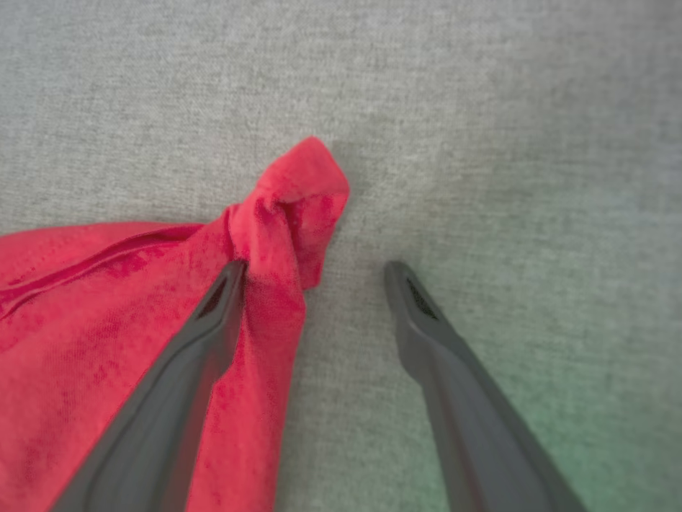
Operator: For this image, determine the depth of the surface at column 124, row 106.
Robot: about 137 mm
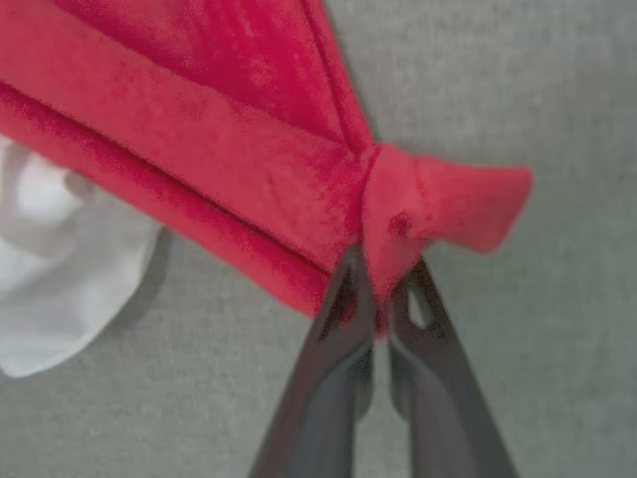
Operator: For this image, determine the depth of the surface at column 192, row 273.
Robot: about 129 mm
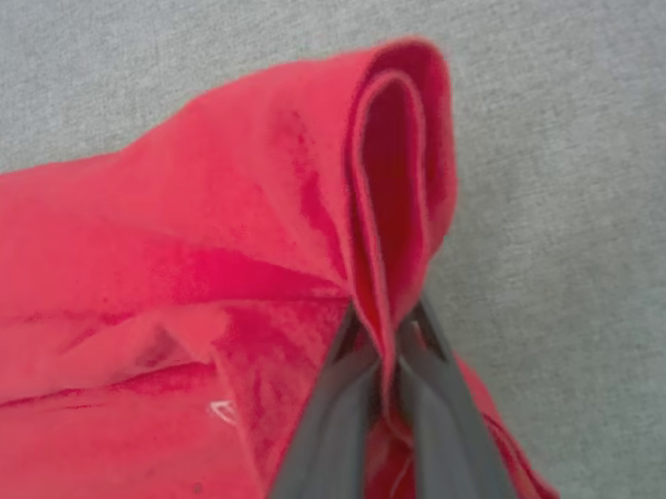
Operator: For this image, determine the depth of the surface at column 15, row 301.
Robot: about 199 mm
